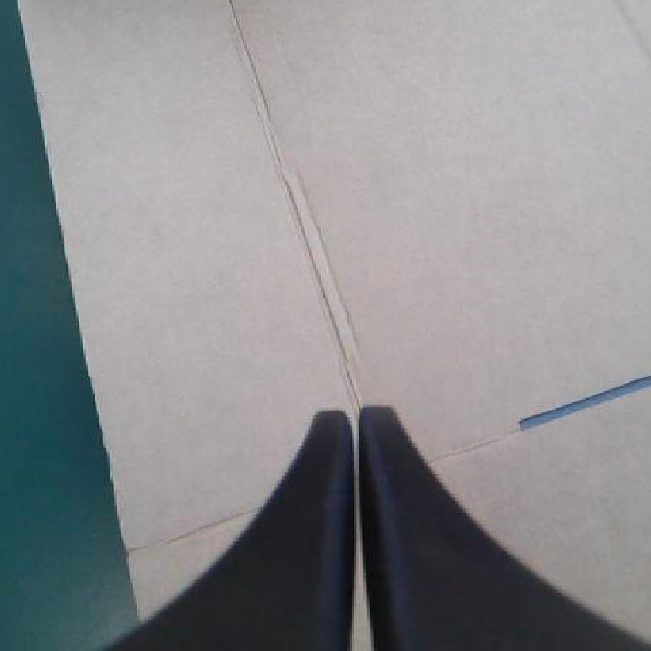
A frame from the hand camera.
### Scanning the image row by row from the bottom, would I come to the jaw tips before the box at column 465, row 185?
Yes.

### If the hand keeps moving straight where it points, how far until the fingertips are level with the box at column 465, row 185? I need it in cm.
Approx. 20.3 cm.

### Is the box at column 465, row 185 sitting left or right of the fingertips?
The answer is right.

